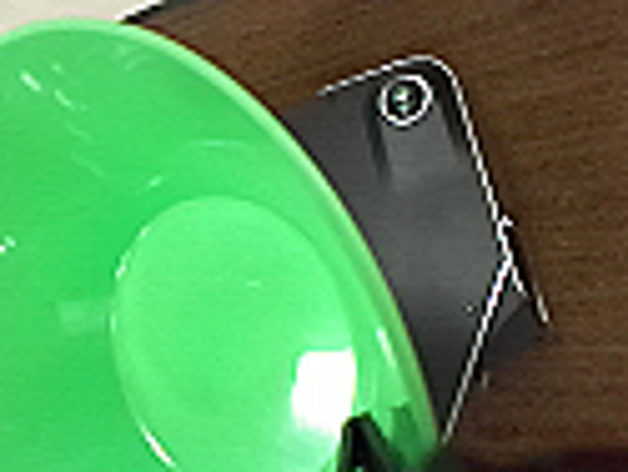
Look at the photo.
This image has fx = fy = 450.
- What is the distance between the camera and the brighter green bowl near (133, 263)?
- Estimated at 18.4 cm.
- So how far away from us is point (92, 253) in this picture?
- 18.0 cm, roughly.
- How far does point (379, 208) lie from the point of view of this shot?
- 47.7 cm.
- Distance of point (72, 253) from the lens?
- Maybe 17.8 cm.
- Does point (560, 87) or point (108, 414) sit farther from the camera?
- That would be point (560, 87).
- What distance is point (77, 384) from the camera at?
- I'd estimate 17.9 cm.
- distance camera point (469, 343)
- Estimated at 41.2 cm.
- Estimate the true distance between point (379, 208) and the brighter green bowl near (133, 263).
- Around 32.7 cm, point to point.
